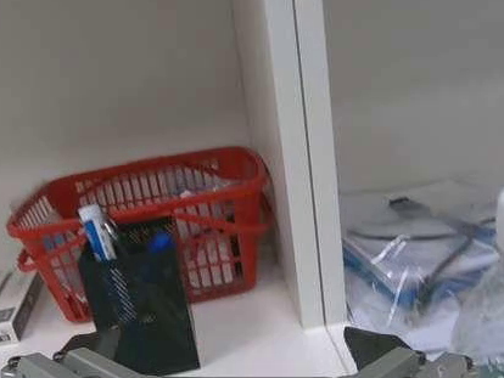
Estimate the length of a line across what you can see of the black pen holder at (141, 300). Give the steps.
True span ≈ 7.2 cm
Edges: (90, 311), (185, 291)
Span in the image = sqrt((185 - 90)^2 + (311 - 291)^2) = 97 px
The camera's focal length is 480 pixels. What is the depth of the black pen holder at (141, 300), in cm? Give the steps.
Depth = focal length * true span / span in the image = 480 * 7.2 / 97 = 35.6 cm
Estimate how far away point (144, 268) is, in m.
0.35
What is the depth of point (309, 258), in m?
0.38
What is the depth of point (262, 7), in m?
0.32
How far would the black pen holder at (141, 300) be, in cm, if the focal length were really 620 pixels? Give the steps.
Depth = focal length * true span / span in the image = 620 * 7.2 / 97 = 46.0 cm
